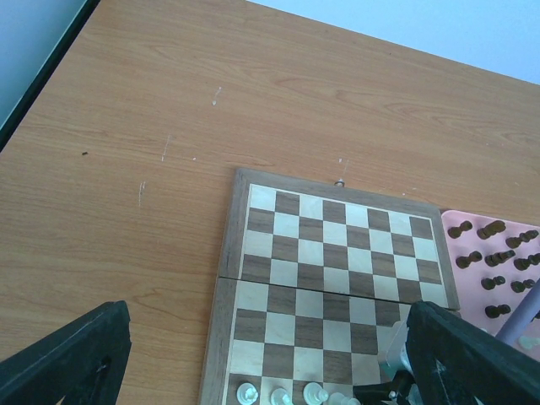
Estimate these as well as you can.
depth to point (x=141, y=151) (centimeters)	42.3
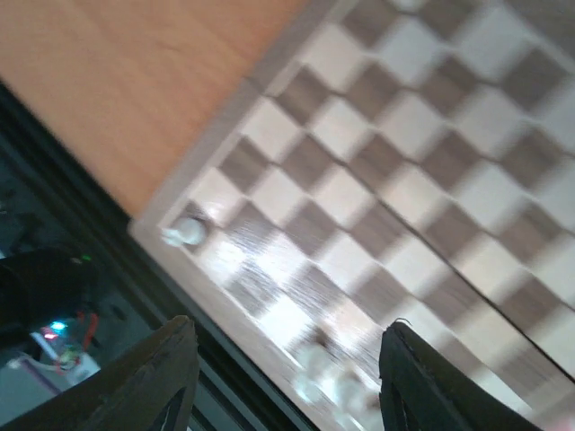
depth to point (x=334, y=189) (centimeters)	22.2
